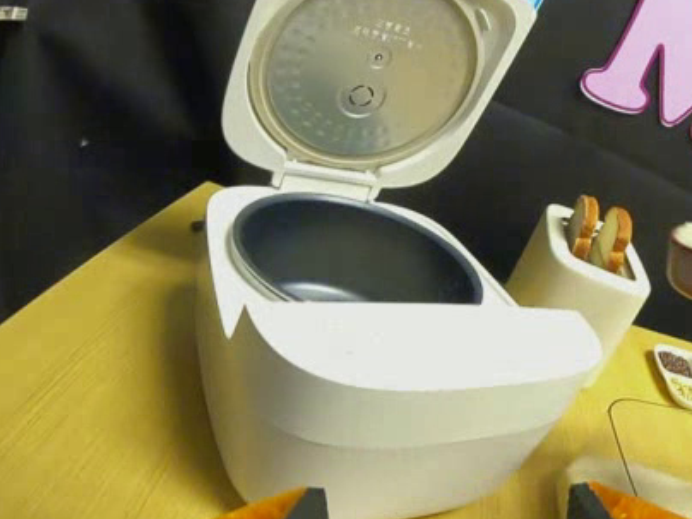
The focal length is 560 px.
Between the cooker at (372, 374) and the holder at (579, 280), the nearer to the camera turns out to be the cooker.
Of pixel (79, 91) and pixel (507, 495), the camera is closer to pixel (507, 495).
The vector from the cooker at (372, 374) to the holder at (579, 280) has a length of 34.0 cm.
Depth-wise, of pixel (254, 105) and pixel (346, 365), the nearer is pixel (346, 365).
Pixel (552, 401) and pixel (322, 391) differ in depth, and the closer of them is pixel (322, 391).
